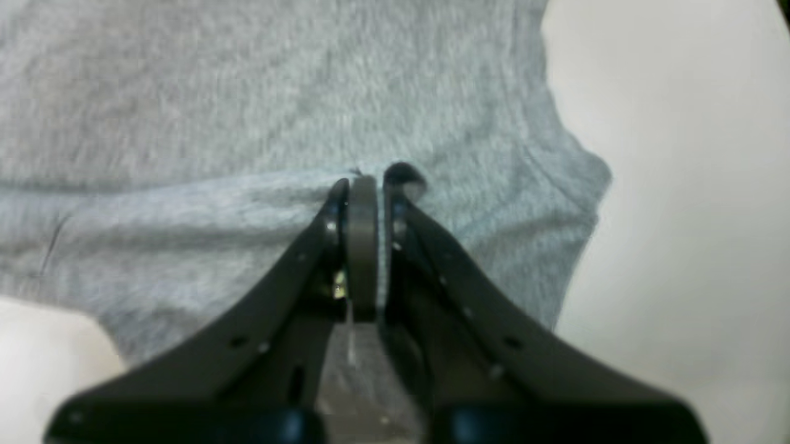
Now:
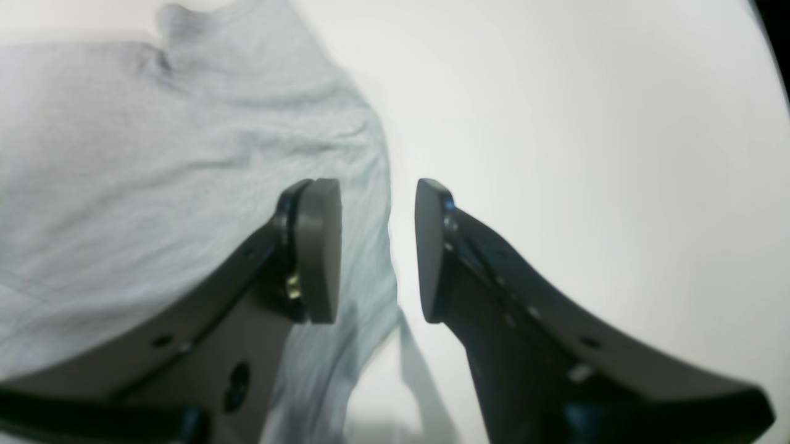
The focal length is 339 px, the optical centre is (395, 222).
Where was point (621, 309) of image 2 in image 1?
[605, 203]
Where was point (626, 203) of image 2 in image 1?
[600, 63]
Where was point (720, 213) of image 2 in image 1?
[716, 56]
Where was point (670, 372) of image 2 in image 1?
on the gripper
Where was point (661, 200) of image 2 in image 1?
[644, 50]
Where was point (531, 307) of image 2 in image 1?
on the gripper
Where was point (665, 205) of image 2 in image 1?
[650, 57]
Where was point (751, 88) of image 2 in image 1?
out of view
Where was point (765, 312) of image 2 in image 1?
[771, 173]
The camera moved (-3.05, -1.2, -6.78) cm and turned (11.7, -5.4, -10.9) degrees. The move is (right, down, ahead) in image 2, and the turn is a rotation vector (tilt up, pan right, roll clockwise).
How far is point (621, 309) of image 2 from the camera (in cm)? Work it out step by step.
In image 1: (605, 203)
Lens distortion: small
Without the rotation = (605, 203) rotated by (-11.7, 5.4, 10.9) degrees = (650, 321)
Shift in x = 650 - 621 = 29 px
Pixels from centre = 650 - 395 = 255 px
Depth = (focal length × move right - pixels from centre × move ahead) / shift = (339 × (-3.05) - 255 × (-6.78)) / 29 = (-1033.95 - (-1728.9)) / 29 = 694.95 / 29 = 24.0 cm
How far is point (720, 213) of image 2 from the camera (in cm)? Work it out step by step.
In image 1: (716, 56)
Lens distortion: small
Without the rotation = (716, 56) rotated by (-11.7, 5.4, 10.9) degrees = (781, 190)
Shift in x = 781 - 720 = 61 px
Pixels from centre = 781 - 395 = 386 px
Depth = (focal length × move right - pixels from centre × move ahead) / shift = (339 × (-3.05) - 386 × (-6.78)) / 61 = (-1033.95 - (-2617.08)) / 61 = 1583.13 / 61 = 26.0 cm
